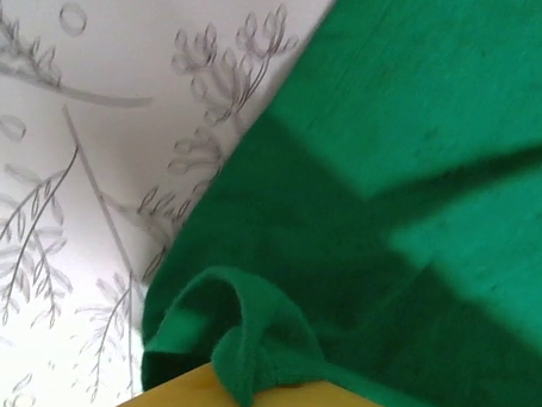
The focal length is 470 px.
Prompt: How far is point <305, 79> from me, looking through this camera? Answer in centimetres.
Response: 13.6 cm

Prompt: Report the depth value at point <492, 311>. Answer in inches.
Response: 7.3 in

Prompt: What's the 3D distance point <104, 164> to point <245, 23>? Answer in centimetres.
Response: 5.4 cm

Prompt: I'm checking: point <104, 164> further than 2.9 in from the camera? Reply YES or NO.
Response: YES

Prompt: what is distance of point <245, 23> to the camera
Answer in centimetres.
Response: 12.5 cm

